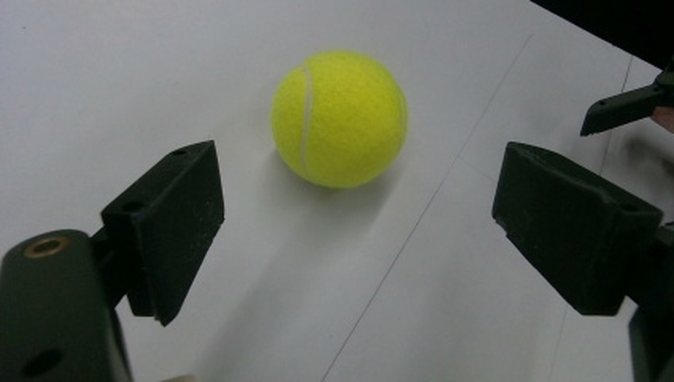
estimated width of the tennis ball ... 2.5 inches
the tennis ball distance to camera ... 5.6 inches
